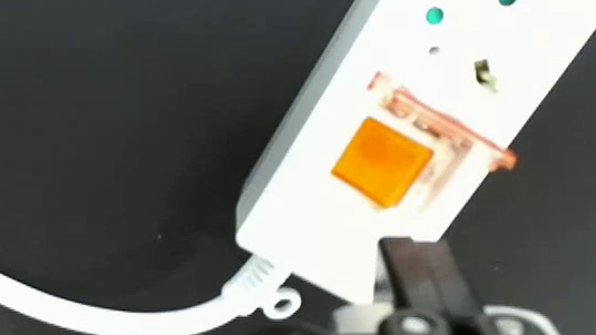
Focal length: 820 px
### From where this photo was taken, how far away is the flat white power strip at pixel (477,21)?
Around 0.214 meters.

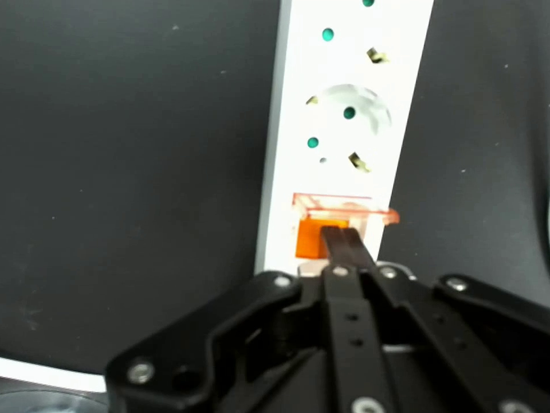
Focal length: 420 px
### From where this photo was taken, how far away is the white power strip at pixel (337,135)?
Around 0.174 meters.

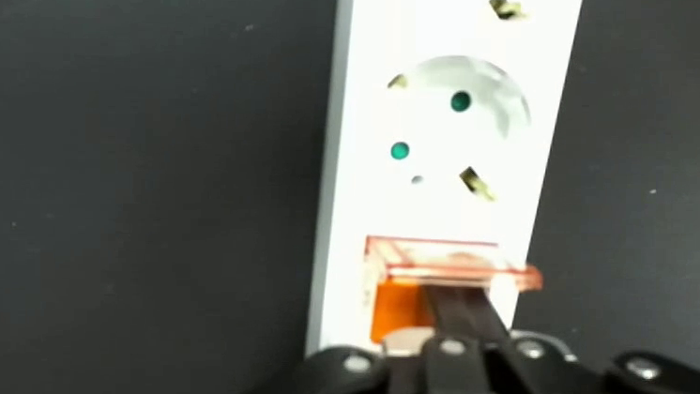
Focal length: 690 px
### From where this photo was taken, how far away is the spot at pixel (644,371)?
Around 0.118 meters.

